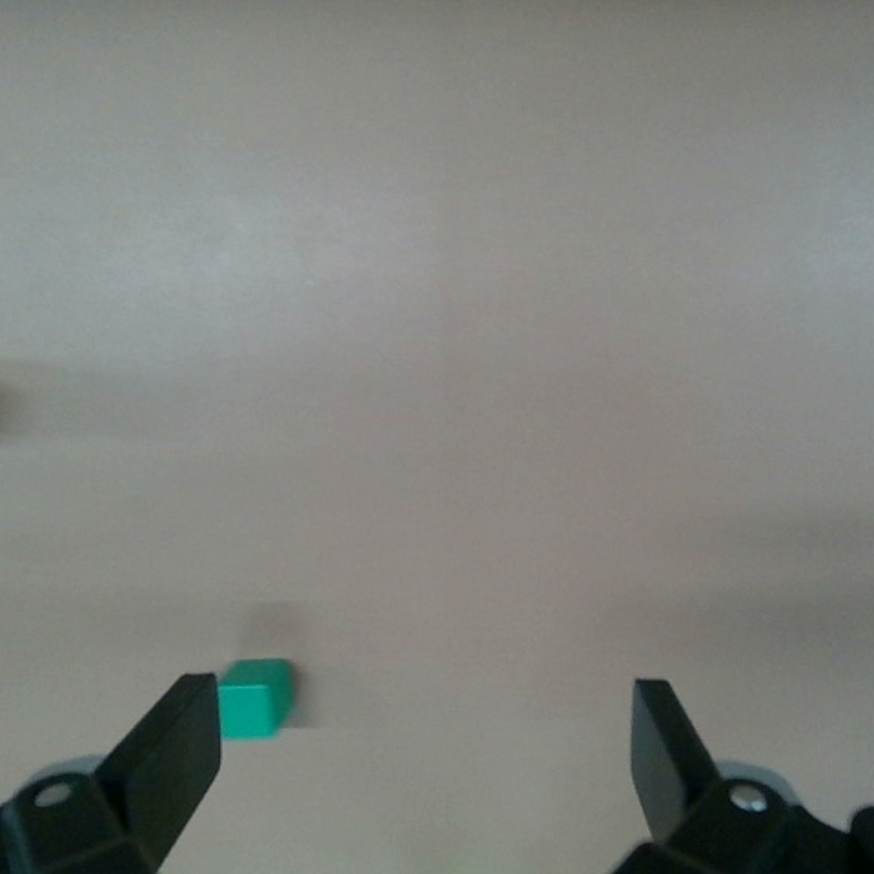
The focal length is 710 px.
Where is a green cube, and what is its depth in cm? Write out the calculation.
Pixel: (254, 692)
Opposite edges: (256, 660), (256, 738)
Apparent span = 738 - 660 = 78 px
True span ≈ 6.5 cm
Depth = focal length · true span / apparent span = 710 · 6.5 / 78 = 59.2 cm
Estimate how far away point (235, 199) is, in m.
0.573
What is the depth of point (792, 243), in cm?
54.9
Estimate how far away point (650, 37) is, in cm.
53.5
